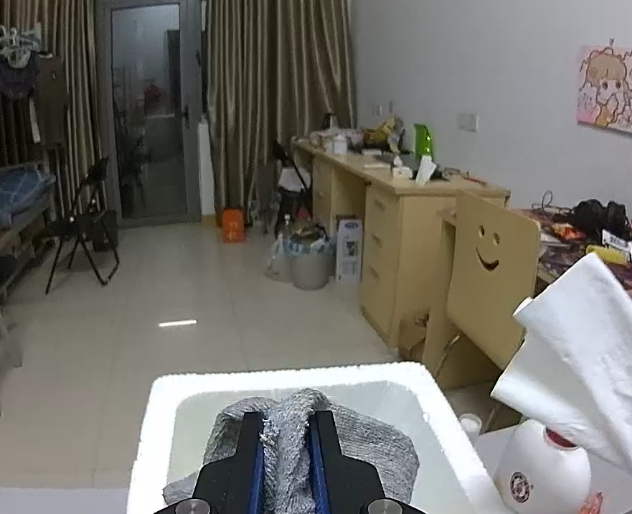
I want to know how far the open white foam box near (447, 443) is from the camera. Answer in m.
=> about 0.213 meters
Compare the depth of the grey knitted sock near (294, 460) and pixel (19, 197). Which is farther?
=> pixel (19, 197)
Check if pixel (393, 333) is closer to camera than pixel (612, 300).
=> no
I want to know how far pixel (630, 336) is from the camera. Answer in m.
=> about 0.111 meters
Straight-line distance, the grey knitted sock near (294, 460) to the open white foam box near (447, 443)? Answer in m.
=> about 0.149 meters
Estimate how far from the lens pixel (13, 194) is. Answer in m.
=> about 2.517 meters
which one is more distant pixel (475, 257) or pixel (143, 92)
=> pixel (143, 92)
